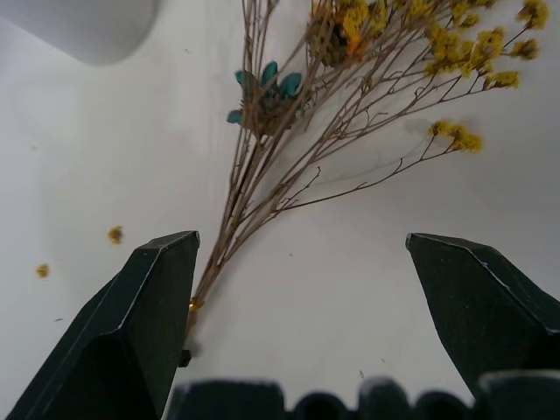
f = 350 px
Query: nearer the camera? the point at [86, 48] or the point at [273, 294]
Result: point at [273, 294]
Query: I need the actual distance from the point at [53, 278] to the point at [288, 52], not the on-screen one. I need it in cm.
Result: 21.6
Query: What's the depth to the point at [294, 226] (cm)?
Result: 19.9
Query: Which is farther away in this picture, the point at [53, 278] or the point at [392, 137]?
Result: point at [53, 278]
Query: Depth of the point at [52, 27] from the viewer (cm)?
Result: 20.2
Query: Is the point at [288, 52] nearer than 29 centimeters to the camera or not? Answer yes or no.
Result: yes
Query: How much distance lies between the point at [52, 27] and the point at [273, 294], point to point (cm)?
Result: 20.3
